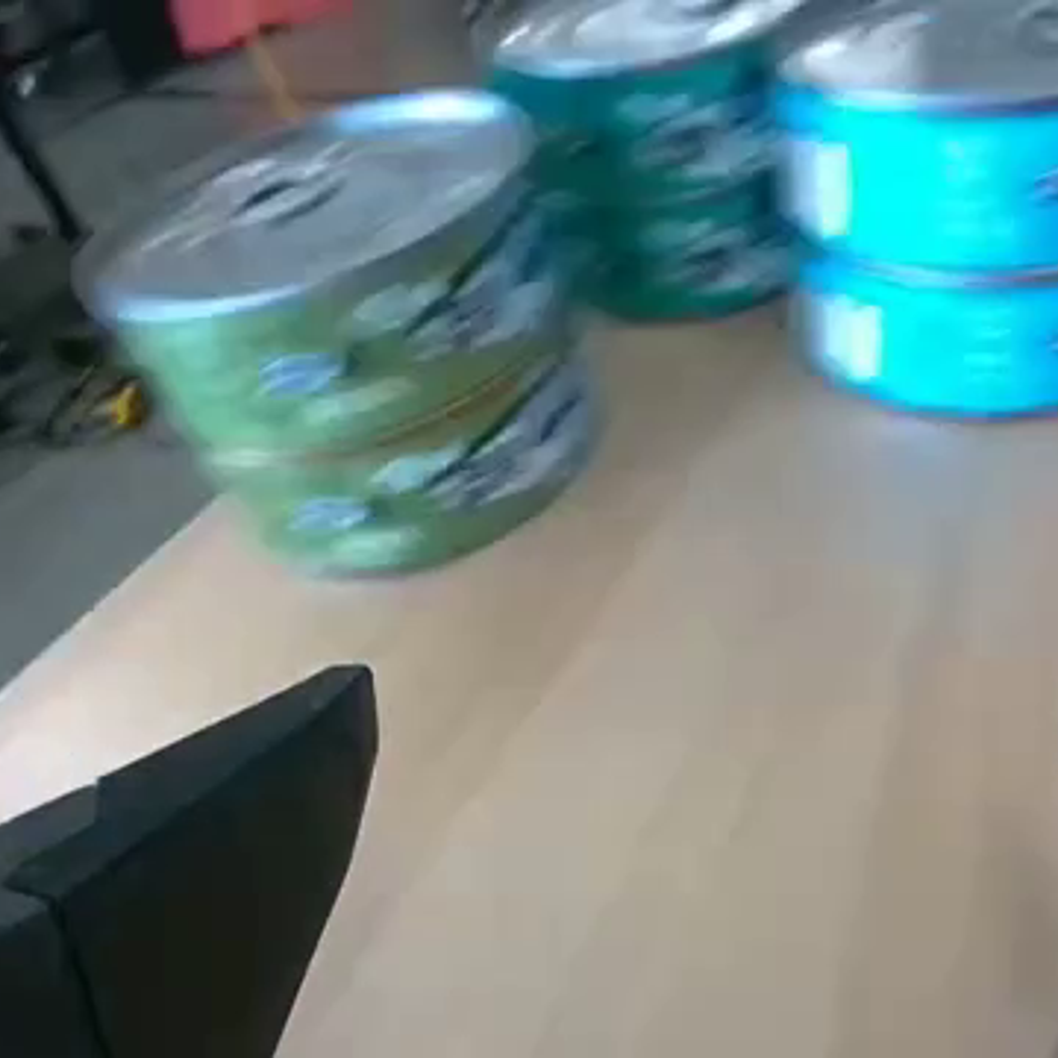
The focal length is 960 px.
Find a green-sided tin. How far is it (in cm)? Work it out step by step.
Location: (383, 509)
Edges: (259, 529), (594, 431)
Apparent size = sqrt((594 - 259)**2 + (529 - 431)**2) = 349 px
Physical size ~ 7.1 cm
Distance from the camera = focal length * physical size / apparent size = 960 * 7.1 / 349 = 19.5 cm
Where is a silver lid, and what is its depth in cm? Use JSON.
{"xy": [938, 54], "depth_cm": 16.8}
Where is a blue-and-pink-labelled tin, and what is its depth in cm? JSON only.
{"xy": [965, 348], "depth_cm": 18.1}
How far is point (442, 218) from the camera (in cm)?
15.8
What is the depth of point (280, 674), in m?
0.176
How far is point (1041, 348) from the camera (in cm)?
17.7
